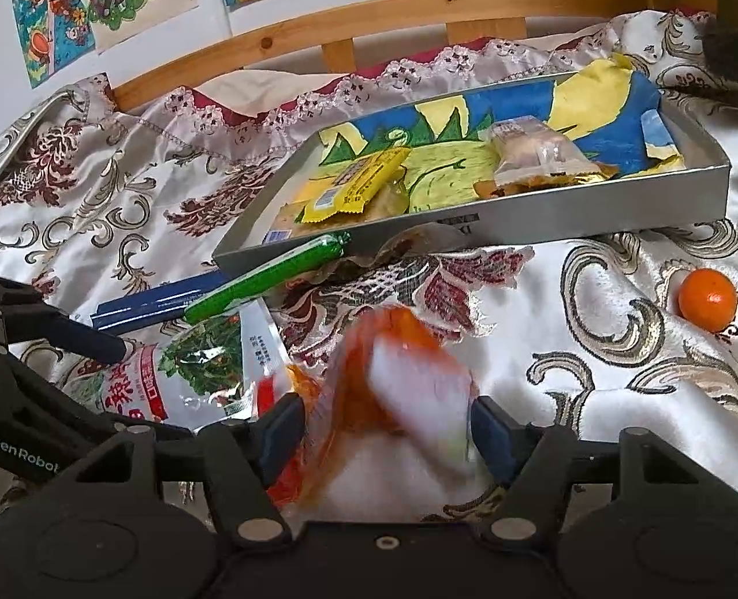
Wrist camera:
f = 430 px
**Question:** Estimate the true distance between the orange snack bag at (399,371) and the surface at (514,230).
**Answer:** approximately 12.9 cm

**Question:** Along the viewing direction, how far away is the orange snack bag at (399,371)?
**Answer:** approximately 13.6 cm

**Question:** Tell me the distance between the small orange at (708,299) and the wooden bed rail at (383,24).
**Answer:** approximately 56.6 cm

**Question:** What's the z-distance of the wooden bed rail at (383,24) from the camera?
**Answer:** approximately 53.6 cm

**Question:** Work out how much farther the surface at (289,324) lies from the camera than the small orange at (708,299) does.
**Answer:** approximately 6.8 cm

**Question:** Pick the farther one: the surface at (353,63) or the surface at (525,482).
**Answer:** the surface at (353,63)

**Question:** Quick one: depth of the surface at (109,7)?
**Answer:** approximately 58.2 cm

